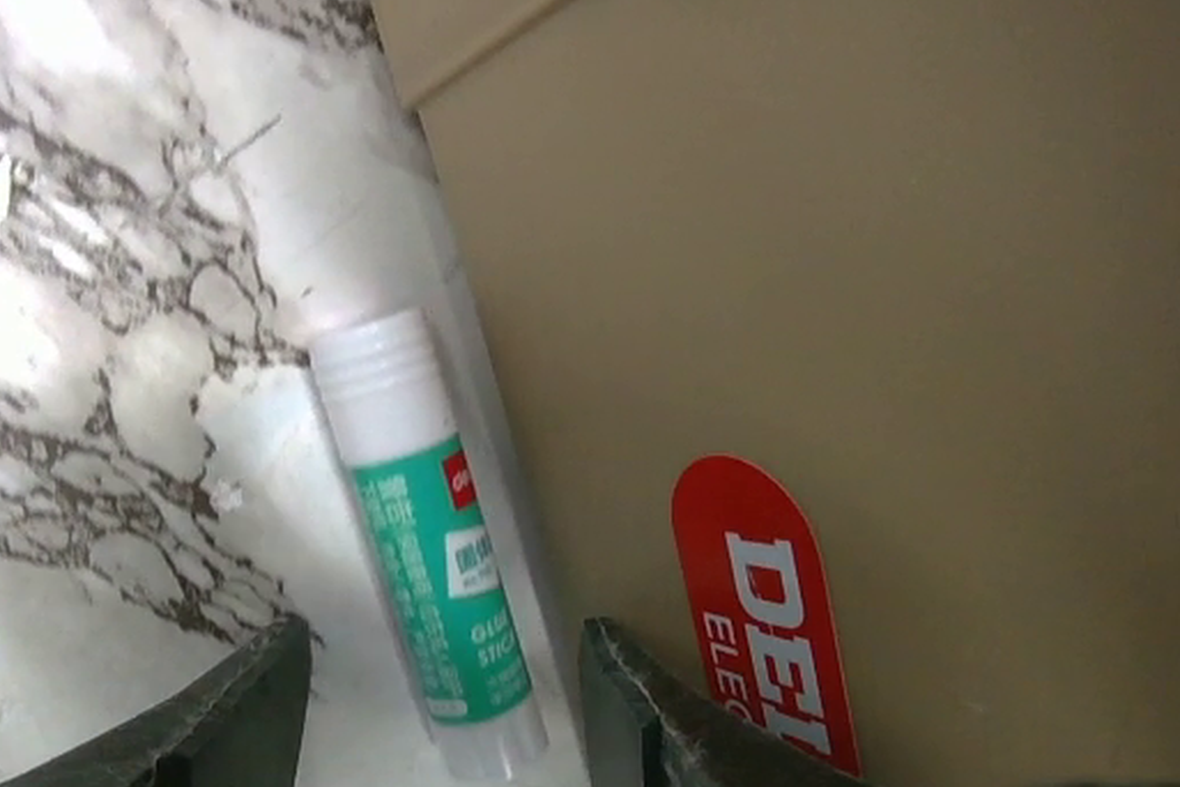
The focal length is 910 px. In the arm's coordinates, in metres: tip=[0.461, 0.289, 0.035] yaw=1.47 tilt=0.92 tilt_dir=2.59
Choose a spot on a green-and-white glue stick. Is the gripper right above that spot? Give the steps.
Green-and-white glue stick: pixel (424, 528)
Where the gripper would land: (438, 640)
Offset right in the image ≈ -0.003 m
Offset up in the image ≈ 0.019 m
Image right, in the arm's axes = (cos(yaw), sin(yaw)) = (cos(1.47), sin(1.47)) = (0.101, 0.995)
Image up, in the arm's axes = (-sin(yaw), cos(yaw)) = (-0.995, 0.101)
Move = offset right * image right + offset up * image up = -0.003 * (0.101, 0.995) + 0.019 * (-0.995, 0.101) = (-0.019, -0.001) m
Target = tip + move = (0.461, 0.289) + (-0.019, -0.001) = (0.442, 0.288) m
Distance to move = sqrt((-0.019)^2 + (-0.001)^2) = 0.019 m
Lined up (within 0.02 m)? 0.019 < 0.02, so yes
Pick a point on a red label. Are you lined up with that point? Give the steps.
Red label: pixel (767, 610)
Where the gripper would land: (438, 640)
Offset right in the image ≈ 0.019 m
Offset up in the image ≈ 0.010 m
Image right, in the arm's axes = (cos(yaw), sin(yaw)) = (cos(1.47), sin(1.47)) = (0.101, 0.995)
Image up, in the arm's axes = (-sin(yaw), cos(yaw)) = (-0.995, 0.101)
Move = offset right * image right + offset up * image up = 0.019 * (0.101, 0.995) + 0.010 * (-0.995, 0.101) = (-0.008, 0.020) m
Target = tip + move = (0.461, 0.289) + (-0.008, 0.020) = (0.453, 0.309) m
Distance to move = sqrt((-0.008)^2 + 0.020^2) = 0.022 m
Lined up (within 0.02 m)? 0.022 >= 0.02, so no
